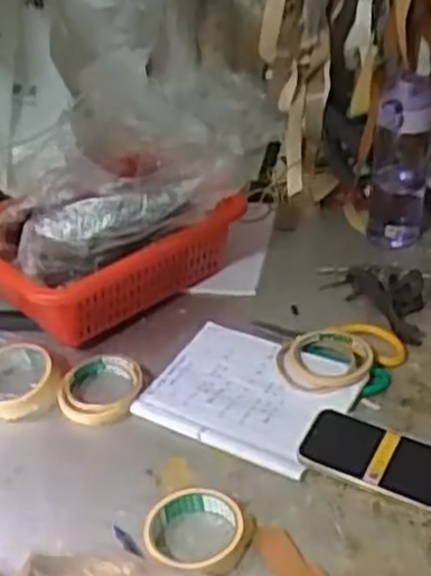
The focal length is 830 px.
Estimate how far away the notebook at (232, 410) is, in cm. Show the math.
Edge pixels: (132, 413), (362, 383)
Physical span ≈ 25.4 cm
Span in pixels = √((362 − 132)² + (413 − 383)²) = 232 px
Depth = focal length × physical span / span in pixels = 830 × 25.4 / 232 = 90.9 cm
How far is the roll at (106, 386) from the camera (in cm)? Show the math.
Edge pixels: (58, 389), (142, 389)
Physical span ≈ 9.4 cm
Span in pixels = 142 − 58 = 84 px
Depth = focal length × physical span / span in pixels = 830 × 9.4 / 84 = 92.9 cm
